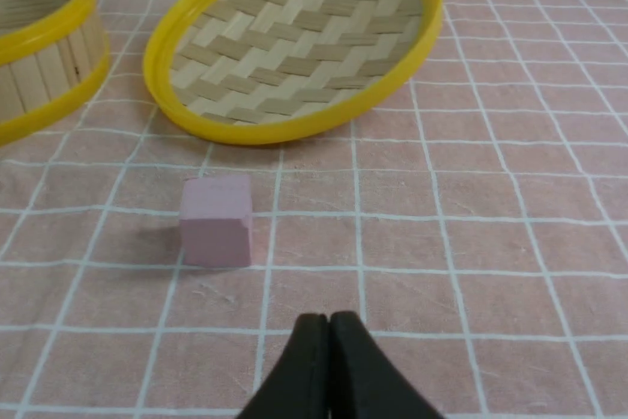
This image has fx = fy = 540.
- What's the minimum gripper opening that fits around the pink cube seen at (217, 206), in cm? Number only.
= 3.5
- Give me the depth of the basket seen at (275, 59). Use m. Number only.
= 0.428
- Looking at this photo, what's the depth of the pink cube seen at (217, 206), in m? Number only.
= 0.274
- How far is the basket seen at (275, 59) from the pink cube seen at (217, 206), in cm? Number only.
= 19.5
